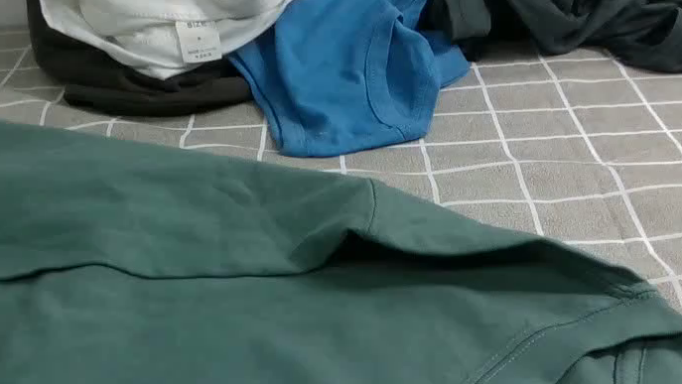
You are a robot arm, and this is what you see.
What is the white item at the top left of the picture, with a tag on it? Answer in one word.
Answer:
Clothing
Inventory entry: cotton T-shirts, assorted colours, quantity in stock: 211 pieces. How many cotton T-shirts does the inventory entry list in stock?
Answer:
The entry lists 211 pieces in stock.
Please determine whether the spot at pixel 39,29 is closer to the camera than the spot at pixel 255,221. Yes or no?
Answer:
No
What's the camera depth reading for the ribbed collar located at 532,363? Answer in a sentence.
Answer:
The ribbed collar located at 532,363 is at a depth of 355 millimeters.
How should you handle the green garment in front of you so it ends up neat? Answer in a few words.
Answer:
Spread it flat, smooth wrinkles, then fold.
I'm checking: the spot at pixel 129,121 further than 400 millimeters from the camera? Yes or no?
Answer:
Yes
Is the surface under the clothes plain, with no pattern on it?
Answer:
No, it has a grid of white lines on grey.
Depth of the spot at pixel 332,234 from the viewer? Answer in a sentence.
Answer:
Looking through the camera, the spot at pixel 332,234 is about 414 millimeters away.
